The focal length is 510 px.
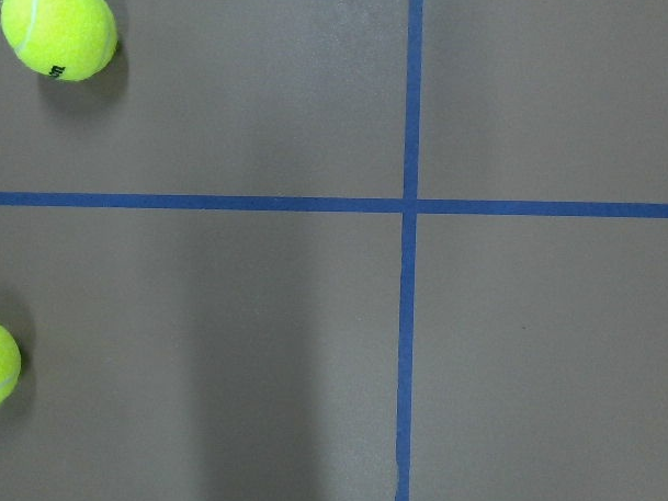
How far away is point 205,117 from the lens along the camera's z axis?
36.6cm

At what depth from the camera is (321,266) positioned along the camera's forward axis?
0.363 m

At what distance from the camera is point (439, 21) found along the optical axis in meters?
0.357

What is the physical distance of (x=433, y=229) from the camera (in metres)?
0.359

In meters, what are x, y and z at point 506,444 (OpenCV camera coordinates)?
(0.122, 0.137, 0.359)

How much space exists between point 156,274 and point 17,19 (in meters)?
0.183

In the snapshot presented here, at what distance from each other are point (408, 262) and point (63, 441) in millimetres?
287

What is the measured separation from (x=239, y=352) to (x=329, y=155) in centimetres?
15.7

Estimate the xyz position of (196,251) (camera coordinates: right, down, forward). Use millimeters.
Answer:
(-100, 1, 367)

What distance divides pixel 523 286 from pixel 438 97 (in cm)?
14.7

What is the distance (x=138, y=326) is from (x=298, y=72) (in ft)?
0.715

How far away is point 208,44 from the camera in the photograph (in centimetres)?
36.5

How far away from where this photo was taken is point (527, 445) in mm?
358

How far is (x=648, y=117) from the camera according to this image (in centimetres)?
35.1

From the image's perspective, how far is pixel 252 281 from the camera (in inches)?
14.39

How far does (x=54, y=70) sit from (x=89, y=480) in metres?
0.292

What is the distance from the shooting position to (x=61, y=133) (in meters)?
0.371

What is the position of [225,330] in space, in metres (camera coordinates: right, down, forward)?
(-0.079, 0.058, 0.367)
